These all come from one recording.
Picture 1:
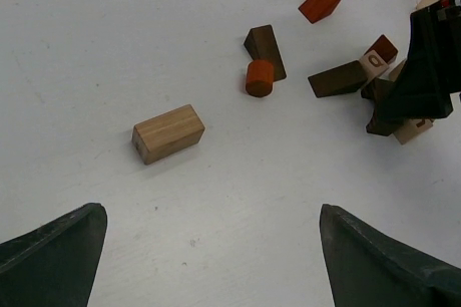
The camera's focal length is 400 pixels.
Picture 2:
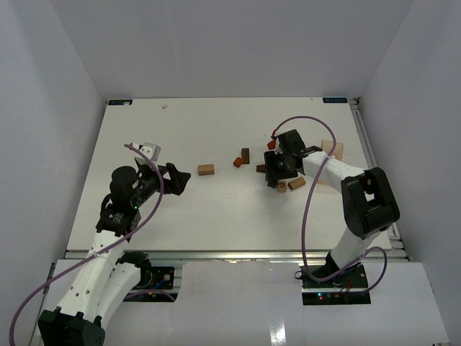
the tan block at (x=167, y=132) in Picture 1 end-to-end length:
6 cm
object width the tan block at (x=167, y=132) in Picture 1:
4 cm
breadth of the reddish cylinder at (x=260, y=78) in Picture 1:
3 cm
